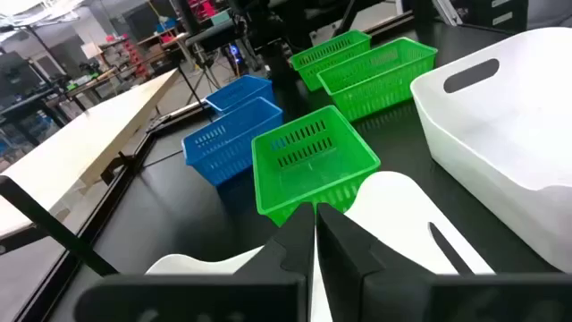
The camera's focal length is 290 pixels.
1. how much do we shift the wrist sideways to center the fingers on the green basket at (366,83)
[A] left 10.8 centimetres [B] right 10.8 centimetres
B
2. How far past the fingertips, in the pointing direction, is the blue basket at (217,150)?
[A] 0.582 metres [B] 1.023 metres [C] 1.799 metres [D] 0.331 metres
D
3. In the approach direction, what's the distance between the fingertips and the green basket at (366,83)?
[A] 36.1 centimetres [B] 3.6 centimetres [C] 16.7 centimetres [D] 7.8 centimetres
A
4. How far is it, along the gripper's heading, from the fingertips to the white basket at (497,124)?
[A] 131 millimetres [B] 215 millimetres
B
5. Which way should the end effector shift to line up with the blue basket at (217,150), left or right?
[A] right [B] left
B
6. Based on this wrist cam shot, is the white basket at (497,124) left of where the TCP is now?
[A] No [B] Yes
A
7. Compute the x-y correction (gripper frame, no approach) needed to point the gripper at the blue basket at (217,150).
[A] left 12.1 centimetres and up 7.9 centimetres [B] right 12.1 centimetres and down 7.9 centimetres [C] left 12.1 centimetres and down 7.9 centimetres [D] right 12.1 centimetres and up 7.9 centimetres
C
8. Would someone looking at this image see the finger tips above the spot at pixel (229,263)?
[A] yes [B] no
A
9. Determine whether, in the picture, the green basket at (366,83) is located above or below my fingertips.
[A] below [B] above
B
